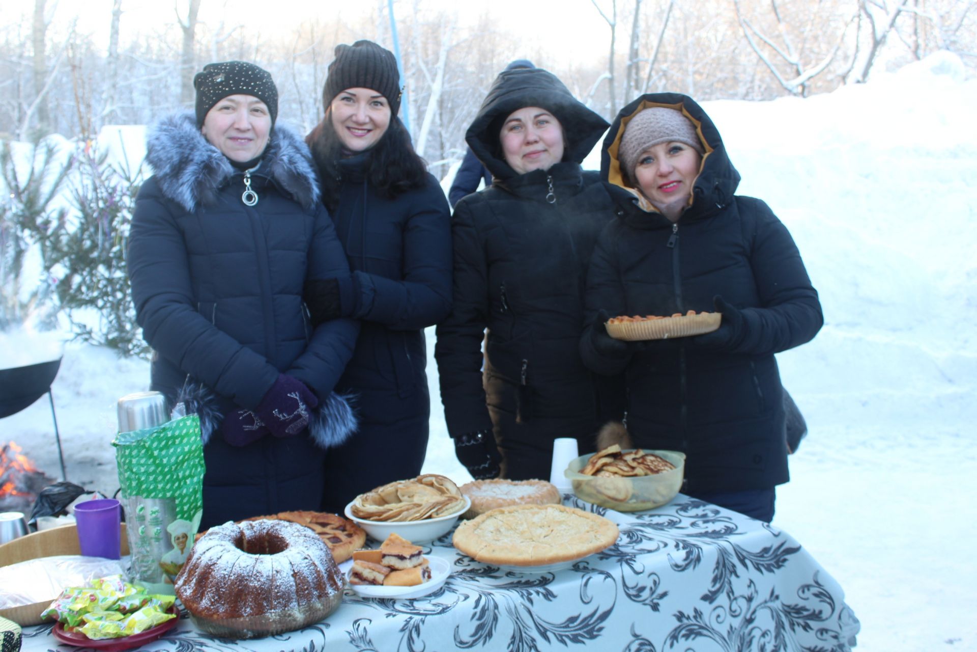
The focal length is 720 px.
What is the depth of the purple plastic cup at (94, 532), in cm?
156.0
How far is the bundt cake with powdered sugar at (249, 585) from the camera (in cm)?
120.3
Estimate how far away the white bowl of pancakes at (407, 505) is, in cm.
159.0
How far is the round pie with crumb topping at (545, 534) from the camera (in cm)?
150.8
